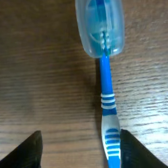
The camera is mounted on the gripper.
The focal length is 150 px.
Depth aside, aligning with the handle near x=106, y=93 needs a move of 2 centimetres to the right and 2 centimetres up.
The range from the camera to the handle near x=106, y=93 is 10 centimetres.
